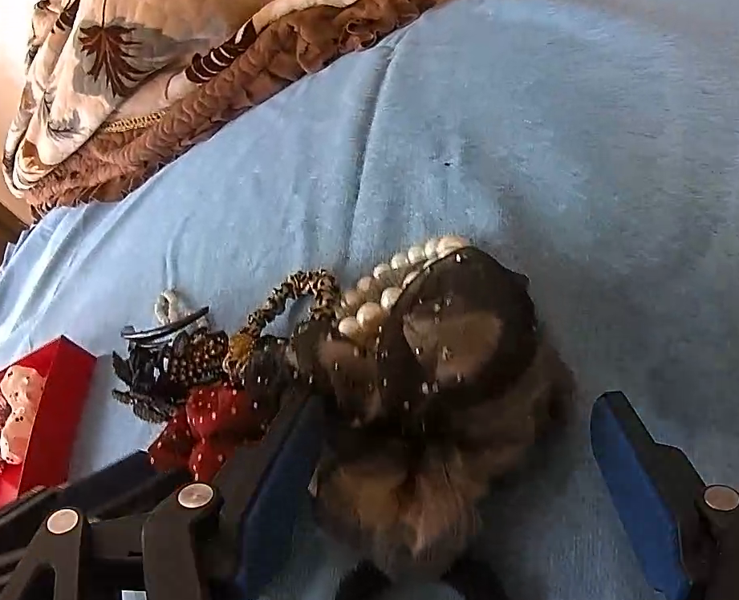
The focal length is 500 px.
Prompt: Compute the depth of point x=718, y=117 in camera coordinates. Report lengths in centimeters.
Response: 14.0 centimeters

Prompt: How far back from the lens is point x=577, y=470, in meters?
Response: 0.121 meters

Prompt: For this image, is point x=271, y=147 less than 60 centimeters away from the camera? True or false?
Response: true

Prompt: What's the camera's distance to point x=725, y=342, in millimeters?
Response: 109 millimeters

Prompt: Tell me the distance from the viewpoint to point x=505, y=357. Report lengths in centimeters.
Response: 11.5 centimeters

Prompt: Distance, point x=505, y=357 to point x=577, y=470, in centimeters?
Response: 4.2 centimeters

